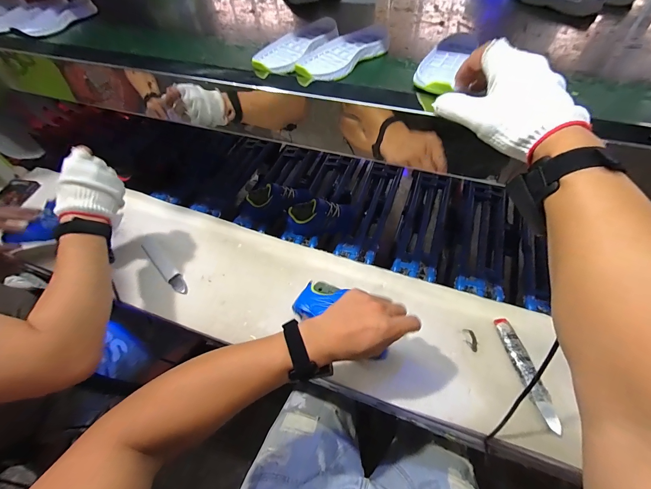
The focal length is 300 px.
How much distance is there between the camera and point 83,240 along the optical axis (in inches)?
16.51

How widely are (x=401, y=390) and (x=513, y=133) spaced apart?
391 mm

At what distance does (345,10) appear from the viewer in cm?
68.8

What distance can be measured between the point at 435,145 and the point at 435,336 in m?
0.376

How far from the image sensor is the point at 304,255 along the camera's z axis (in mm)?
613

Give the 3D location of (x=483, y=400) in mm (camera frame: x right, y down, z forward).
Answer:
(237, 235, 443)

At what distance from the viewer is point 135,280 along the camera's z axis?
587mm

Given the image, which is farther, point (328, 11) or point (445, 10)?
point (328, 11)

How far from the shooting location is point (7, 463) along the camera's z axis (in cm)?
52.2

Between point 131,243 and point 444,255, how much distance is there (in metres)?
0.835

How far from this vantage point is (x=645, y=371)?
17.9 centimetres

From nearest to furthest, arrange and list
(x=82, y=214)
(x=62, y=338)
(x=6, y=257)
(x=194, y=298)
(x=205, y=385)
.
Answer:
(x=205, y=385), (x=62, y=338), (x=82, y=214), (x=194, y=298), (x=6, y=257)

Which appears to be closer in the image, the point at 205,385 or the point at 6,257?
the point at 205,385

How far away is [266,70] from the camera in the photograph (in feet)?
1.479

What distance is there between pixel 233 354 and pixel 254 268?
0.270 metres

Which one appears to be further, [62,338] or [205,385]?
[62,338]

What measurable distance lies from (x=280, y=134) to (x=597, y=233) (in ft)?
2.530

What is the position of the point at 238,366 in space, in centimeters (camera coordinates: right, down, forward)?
(-10.0, 14.0, 34.1)

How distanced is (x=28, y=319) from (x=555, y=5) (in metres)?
1.032

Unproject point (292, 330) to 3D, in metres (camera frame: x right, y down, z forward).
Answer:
(-0.043, 0.112, 0.386)

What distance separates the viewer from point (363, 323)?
366mm

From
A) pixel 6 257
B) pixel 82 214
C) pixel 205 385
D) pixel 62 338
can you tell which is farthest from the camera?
pixel 6 257

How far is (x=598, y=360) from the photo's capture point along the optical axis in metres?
0.203
